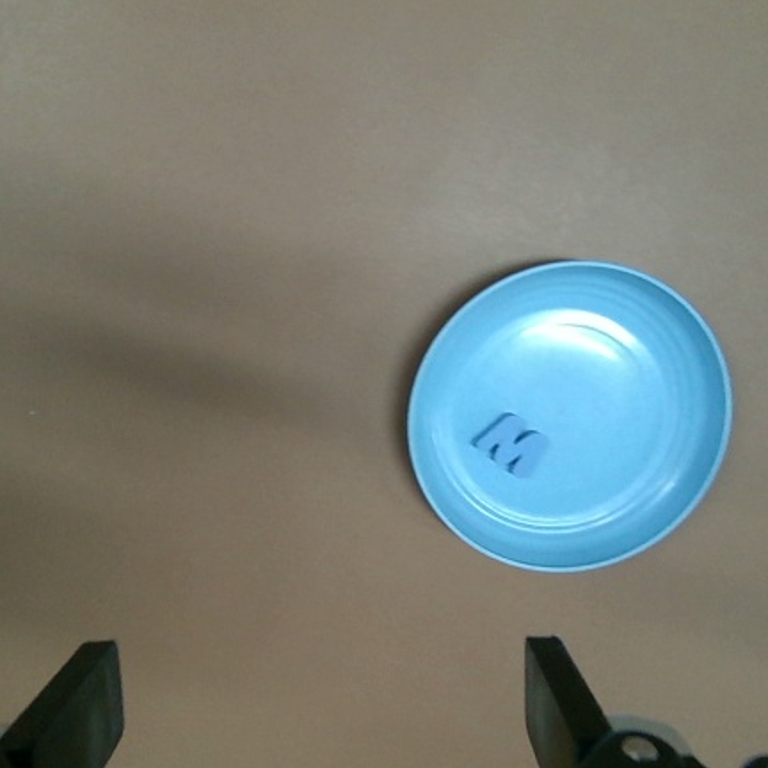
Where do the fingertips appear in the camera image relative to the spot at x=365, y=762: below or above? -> Above.
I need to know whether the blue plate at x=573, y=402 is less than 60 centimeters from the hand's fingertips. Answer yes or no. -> Yes.
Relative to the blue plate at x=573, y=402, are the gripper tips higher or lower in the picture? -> Lower.
